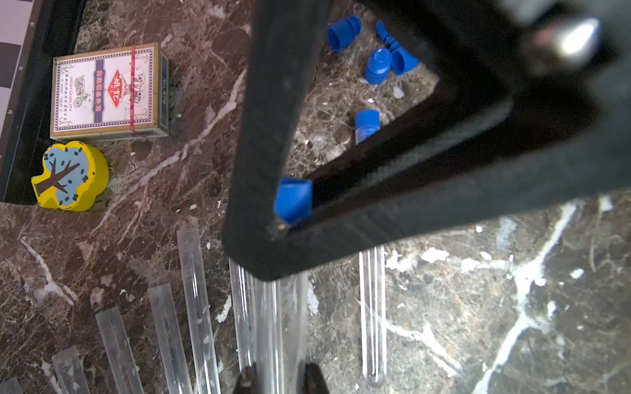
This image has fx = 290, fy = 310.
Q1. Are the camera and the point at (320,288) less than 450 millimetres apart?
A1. Yes

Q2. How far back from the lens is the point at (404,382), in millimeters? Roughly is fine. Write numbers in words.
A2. One hundred eighty-eight millimetres

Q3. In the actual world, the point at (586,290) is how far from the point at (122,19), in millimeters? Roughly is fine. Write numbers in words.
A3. Three hundred sixty-six millimetres

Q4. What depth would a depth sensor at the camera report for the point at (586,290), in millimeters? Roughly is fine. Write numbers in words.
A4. One hundred ninety-two millimetres

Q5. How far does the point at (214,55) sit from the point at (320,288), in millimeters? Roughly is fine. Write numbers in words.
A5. One hundred seventy-seven millimetres

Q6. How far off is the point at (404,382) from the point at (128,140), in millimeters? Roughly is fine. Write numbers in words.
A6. Two hundred fifty-two millimetres

